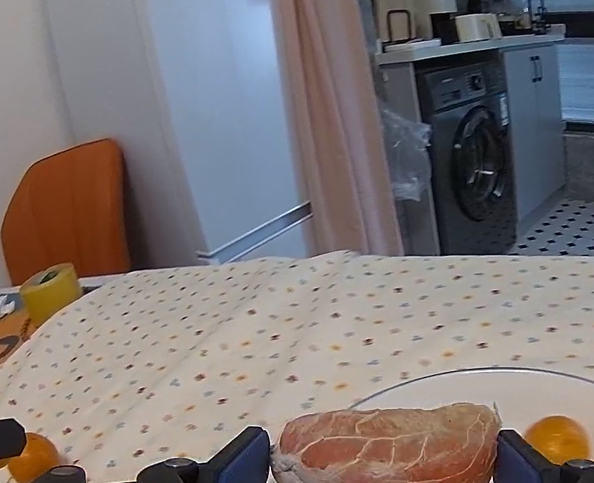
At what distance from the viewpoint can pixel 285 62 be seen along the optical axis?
122.1 cm

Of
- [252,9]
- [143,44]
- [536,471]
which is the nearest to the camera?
[536,471]

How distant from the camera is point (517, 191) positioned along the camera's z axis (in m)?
2.120

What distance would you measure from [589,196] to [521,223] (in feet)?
2.017

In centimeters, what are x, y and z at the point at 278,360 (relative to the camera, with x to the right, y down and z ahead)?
(-1.6, 9.2, 40.5)

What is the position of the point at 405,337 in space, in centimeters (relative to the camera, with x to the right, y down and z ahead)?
(8.4, 7.4, 39.5)

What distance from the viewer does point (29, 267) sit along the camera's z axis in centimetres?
128.3

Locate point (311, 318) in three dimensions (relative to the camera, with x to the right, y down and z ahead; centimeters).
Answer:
(1.2, 6.6, 45.1)

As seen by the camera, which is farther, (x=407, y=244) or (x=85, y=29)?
(x=407, y=244)

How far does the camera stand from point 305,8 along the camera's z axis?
47.19 inches

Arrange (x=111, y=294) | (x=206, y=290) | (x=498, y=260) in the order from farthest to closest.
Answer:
(x=111, y=294)
(x=206, y=290)
(x=498, y=260)

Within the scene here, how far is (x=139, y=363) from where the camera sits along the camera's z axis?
17.85 inches

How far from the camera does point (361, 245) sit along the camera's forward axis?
1368mm

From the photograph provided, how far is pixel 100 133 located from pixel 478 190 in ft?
4.317

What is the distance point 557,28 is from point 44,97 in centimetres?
234.6

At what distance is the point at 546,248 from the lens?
80.95 inches

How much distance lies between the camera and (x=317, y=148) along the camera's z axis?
130.3 cm

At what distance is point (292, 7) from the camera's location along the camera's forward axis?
3.899 feet

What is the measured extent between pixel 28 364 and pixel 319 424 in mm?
446

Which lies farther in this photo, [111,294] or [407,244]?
[407,244]

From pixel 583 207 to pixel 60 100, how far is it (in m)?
2.378

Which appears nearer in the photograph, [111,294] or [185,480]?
[185,480]

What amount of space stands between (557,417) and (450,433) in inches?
5.37
